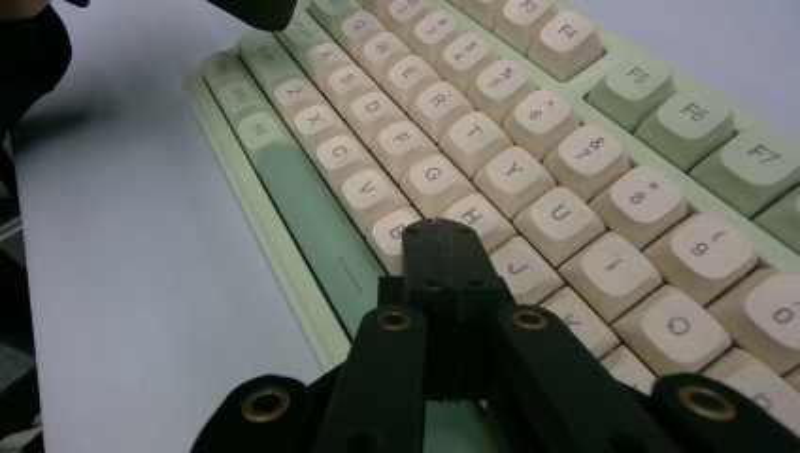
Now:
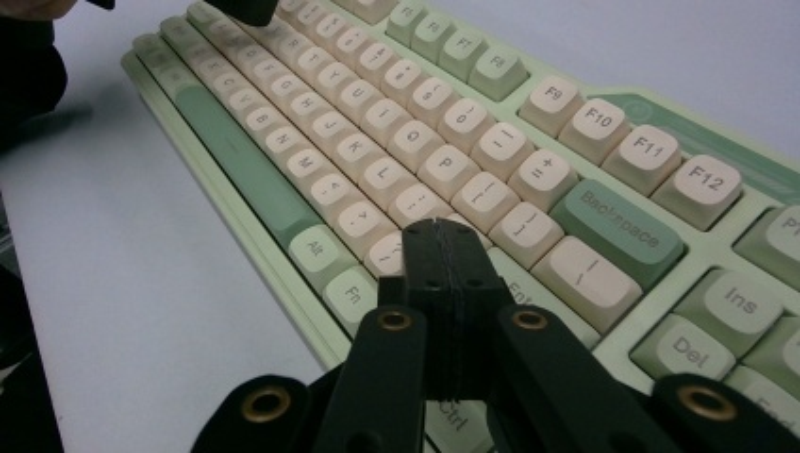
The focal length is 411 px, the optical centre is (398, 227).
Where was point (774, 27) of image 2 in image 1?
out of view
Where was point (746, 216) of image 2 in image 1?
out of view
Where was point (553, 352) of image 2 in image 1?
on the gripper
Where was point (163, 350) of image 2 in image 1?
out of view
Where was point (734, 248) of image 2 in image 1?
out of view
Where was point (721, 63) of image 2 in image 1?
out of view
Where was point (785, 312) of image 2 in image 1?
out of view
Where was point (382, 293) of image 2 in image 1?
on the gripper
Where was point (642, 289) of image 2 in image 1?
out of view
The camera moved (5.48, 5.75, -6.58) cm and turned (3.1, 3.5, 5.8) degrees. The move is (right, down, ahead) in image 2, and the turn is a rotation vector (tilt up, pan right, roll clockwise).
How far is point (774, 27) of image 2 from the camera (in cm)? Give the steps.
Same point in image 1: out of view, so can't triangulate
Depth ≈ 19.7 cm
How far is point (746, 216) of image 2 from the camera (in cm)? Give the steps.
Same point in image 1: out of view, so can't triangulate
Depth ≈ 12.3 cm
